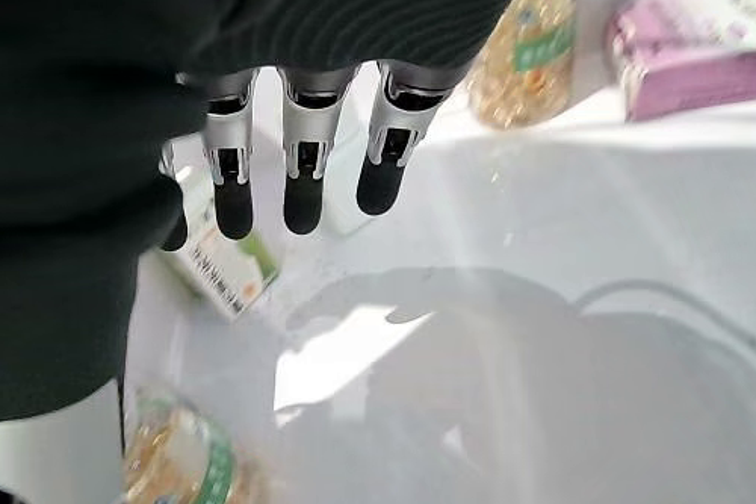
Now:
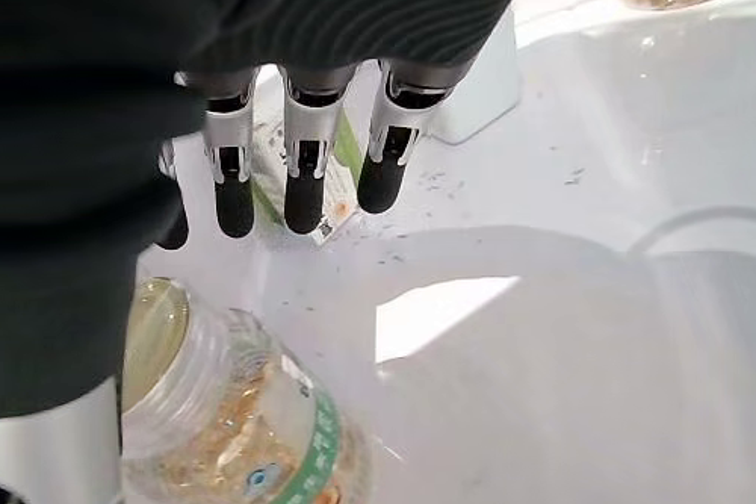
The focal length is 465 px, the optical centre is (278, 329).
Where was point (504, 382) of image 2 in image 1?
[368, 443]
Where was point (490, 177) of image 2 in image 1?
[370, 265]
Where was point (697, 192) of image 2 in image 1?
[515, 288]
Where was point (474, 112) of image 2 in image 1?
[359, 209]
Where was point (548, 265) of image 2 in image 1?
[406, 344]
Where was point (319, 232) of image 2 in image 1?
[230, 311]
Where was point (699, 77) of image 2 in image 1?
[523, 192]
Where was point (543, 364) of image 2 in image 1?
[398, 428]
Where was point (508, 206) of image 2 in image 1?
[381, 291]
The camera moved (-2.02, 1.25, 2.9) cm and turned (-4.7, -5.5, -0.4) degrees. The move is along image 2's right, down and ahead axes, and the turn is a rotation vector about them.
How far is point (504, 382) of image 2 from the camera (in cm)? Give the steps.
Same point in image 1: (368, 443)
Lens distortion: small
Corrected for the turn = (368, 443) rotated by (4.7, 5.5, 0.4) degrees = (413, 406)
Parallax in x = 413 − 504 = -91 px
Pixels from centre = 413 − 278 = 135 px
Depth = (focal length × move right − pixels from centre × move ahead) / parallax = (465 × (-2.02) − 135 × 2.9) / (-91) = (-939.3 − 391.5) / (-91) = -1330.8 / (-91) = 14.6 cm
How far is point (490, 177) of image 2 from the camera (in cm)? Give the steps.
Same point in image 1: (370, 265)
Lens distortion: small
Corrected for the turn = (370, 265) rotated by (4.7, 5.5, 0.4) degrees = (420, 224)
Parallax in x = 420 − 490 = -70 px
Pixels from centre = 420 − 278 = 142 px
Depth = (focal length × move right − pixels from centre × move ahead) / parallax = (465 × (-2.02) − 142 × 2.9) / (-70) = (-939.3 − 411.8) / (-70) = -1351.1 / (-70) = 19.3 cm
